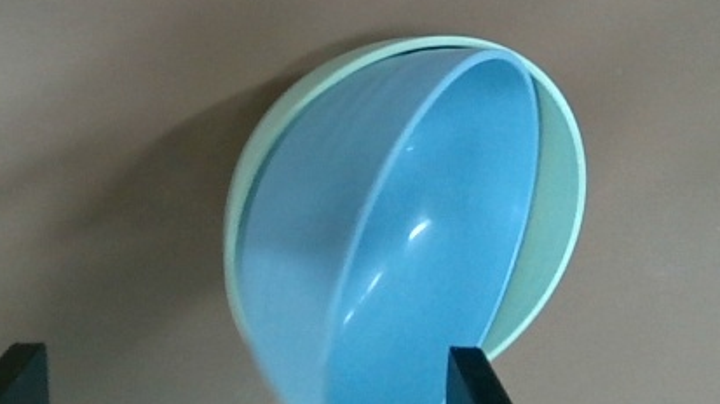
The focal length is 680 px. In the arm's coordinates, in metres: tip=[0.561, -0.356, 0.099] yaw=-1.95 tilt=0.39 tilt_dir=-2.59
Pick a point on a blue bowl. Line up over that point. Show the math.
Blue bowl: pixel (403, 265)
Spot straight below the gripper: (179, 193)
Gap right in the picture ≈ 0.084 m
Gap up in the picture ≈ -0.038 m
Picture right, in the arm's axes = (cos(yaw), sin(yaw)) = (cos(-1.95), sin(-1.95)) = (-0.370, -0.929)
Picture up, in the arm's axes = (-sin(yaw), cos(yaw)) = (0.929, -0.370)
Move = gap right × picture right + gap up × picture up = 0.084 × (-0.370, -0.929) + (-0.038) × (0.929, -0.370) = (-0.066, -0.064) m
Goal = tip + move = (0.561, -0.356) + (-0.066, -0.064) = (0.495, -0.420) m
Distance to move = √((-0.066)² + (-0.064)²) = 0.092 m
Already lined up (within 0.02 m)? 0.092 ≥ 0.02, so no
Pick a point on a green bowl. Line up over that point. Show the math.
Green bowl: pixel (550, 237)
Spot straight below the gripper: (179, 193)
Gap right in the picture ≈ 0.140 m
Gap up in the picture ≈ -0.027 m
Picture right, in the arm's axes = (cos(yaw), sin(yaw)) = (cos(-1.95), sin(-1.95)) = (-0.370, -0.929)
Picture up, in the arm's axes = (-sin(yaw), cos(yaw)) = (0.929, -0.370)
Move = gap right × picture right + gap up × picture up = 0.140 × (-0.370, -0.929) + (-0.027) × (0.929, -0.370) = (-0.077, -0.120) m
Goal = tip + move = (0.561, -0.356) + (-0.077, -0.120) = (0.484, -0.476) m
Distance to move = √((-0.077)² + (-0.120)²) = 0.143 m
Already lined up (within 0.02 m)? 0.143 ≥ 0.02, so no
